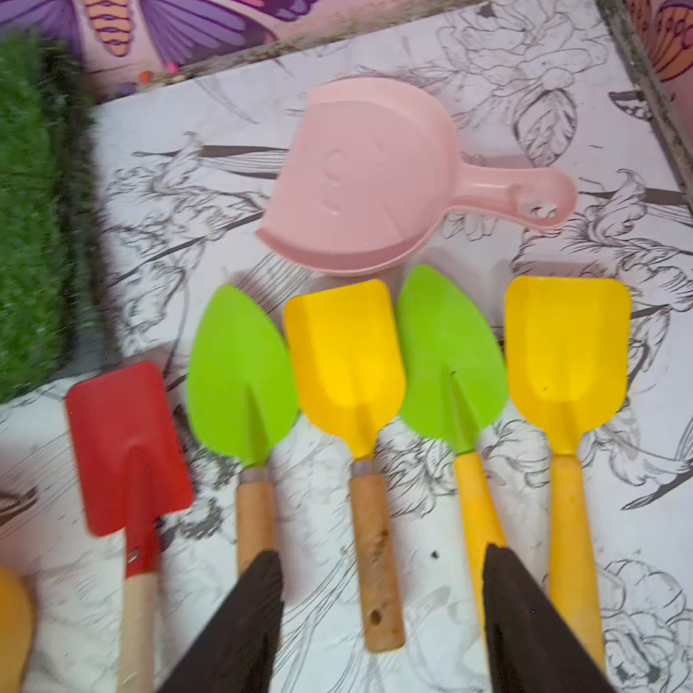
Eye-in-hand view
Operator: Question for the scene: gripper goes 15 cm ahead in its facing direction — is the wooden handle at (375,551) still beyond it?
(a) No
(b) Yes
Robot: a
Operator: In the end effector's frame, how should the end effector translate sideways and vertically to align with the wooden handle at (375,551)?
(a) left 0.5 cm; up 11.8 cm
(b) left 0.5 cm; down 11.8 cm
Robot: b
